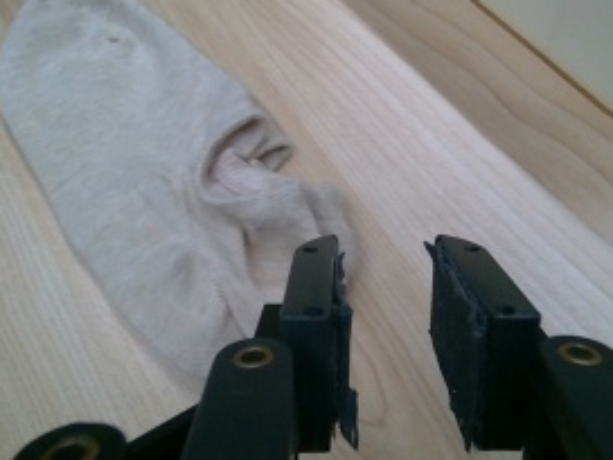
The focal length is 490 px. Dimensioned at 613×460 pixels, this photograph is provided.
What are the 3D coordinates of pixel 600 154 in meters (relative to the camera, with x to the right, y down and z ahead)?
(0.109, -0.028, 0.174)

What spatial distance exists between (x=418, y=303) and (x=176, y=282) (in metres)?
0.084

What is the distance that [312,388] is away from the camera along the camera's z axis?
0.247ft

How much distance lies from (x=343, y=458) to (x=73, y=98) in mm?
178

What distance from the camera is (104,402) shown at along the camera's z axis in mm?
162

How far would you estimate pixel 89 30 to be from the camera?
22.6cm

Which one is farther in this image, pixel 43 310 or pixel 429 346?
pixel 43 310

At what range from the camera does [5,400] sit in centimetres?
16.7

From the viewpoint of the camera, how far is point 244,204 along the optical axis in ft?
0.595

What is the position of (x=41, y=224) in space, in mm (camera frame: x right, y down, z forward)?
(-99, -2, 192)

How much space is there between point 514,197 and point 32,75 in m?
0.205

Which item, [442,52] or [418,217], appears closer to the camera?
[418,217]

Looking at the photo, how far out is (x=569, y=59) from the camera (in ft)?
0.595

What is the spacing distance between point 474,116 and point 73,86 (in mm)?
166

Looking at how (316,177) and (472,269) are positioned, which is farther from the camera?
(316,177)

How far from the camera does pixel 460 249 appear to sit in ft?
0.304

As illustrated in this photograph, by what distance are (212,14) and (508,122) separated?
0.447 ft

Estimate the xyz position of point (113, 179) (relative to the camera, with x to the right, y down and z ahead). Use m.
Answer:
(-0.074, -0.019, 0.195)

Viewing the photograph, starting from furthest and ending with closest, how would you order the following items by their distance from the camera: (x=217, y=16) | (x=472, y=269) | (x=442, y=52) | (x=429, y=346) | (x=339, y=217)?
(x=217, y=16), (x=442, y=52), (x=339, y=217), (x=429, y=346), (x=472, y=269)

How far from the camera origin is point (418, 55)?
20.1cm

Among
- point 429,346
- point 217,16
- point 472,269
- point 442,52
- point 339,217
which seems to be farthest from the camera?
point 217,16

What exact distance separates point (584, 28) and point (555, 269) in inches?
3.37

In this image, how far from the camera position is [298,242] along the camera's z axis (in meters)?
0.175
